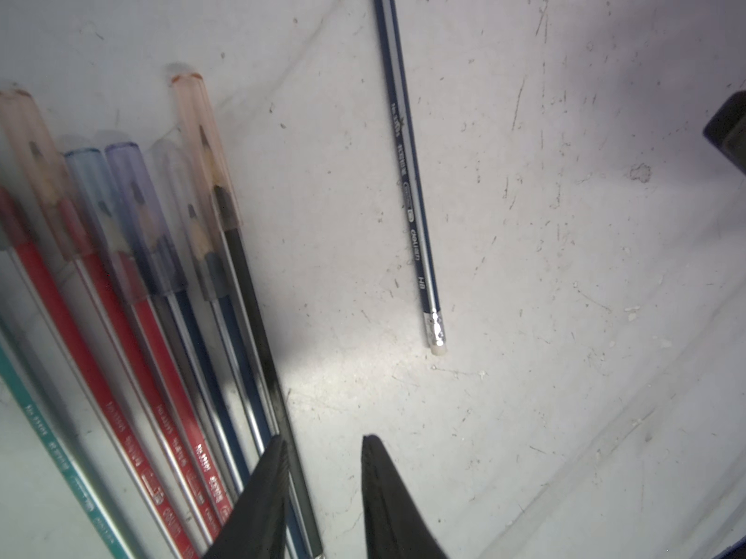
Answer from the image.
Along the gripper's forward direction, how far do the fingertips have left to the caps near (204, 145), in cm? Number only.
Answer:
5.5
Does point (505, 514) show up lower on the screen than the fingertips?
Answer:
yes
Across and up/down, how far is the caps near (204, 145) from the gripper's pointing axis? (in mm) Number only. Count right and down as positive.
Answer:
-44, -76
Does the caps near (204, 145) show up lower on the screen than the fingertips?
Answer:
no
